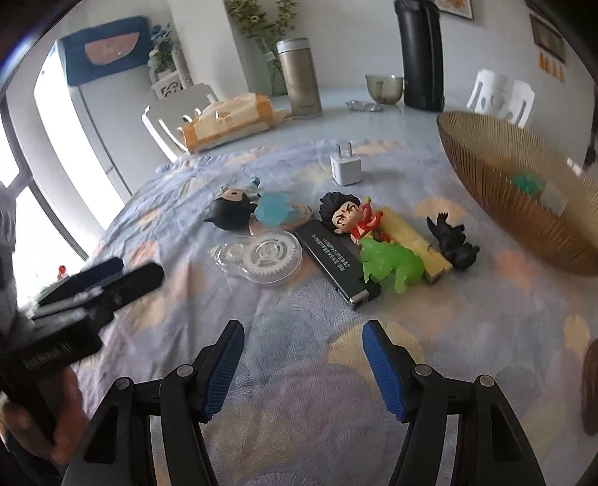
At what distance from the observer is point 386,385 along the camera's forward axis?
79mm

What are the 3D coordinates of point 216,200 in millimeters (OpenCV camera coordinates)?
(-77, -59, 193)

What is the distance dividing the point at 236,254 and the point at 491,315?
196 millimetres

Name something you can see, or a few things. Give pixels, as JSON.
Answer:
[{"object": "gold basket", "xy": [523, 209]}]

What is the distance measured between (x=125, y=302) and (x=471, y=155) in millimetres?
235

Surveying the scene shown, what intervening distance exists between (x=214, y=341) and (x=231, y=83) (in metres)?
0.938

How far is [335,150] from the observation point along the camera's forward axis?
0.287 metres

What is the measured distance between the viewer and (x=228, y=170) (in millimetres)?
306

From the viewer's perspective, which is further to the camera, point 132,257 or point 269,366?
point 132,257

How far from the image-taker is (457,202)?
0.616 feet

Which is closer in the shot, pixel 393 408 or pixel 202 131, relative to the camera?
pixel 393 408

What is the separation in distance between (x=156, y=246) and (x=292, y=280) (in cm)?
17.2

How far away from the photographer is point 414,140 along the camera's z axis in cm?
29.1

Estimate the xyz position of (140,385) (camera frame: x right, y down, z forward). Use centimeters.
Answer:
(-6.3, 4.7, 6.4)

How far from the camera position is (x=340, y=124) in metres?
0.372

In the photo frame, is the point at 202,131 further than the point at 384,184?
Yes

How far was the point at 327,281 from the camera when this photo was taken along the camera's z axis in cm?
16.0

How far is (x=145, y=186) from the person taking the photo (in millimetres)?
367
